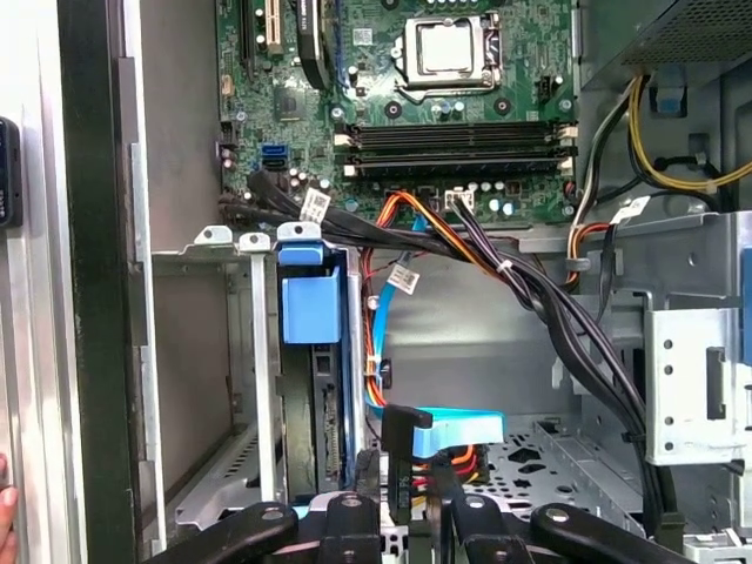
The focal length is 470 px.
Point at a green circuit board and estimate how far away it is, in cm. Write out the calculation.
Position in the image: (270, 100)
Edge pixels: (220, 113), (573, 113)
Apparent size = 573 − 220 = 353 px
True size ≈ 24.3 cm
Depth = focal length × true size ÷ apparent size = 470 × 24.3 ÷ 353 = 32.4 cm
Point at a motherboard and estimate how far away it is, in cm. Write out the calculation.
Position in the image: (361, 100)
Edge pixels: (220, 113), (573, 113)
Apparent size = 573 − 220 = 353 px
True size ≈ 24.3 cm
Depth = focal length × true size ÷ apparent size = 470 × 24.3 ÷ 353 = 32.4 cm
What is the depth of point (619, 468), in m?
0.266
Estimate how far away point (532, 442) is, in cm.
31.4
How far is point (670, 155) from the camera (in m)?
0.326
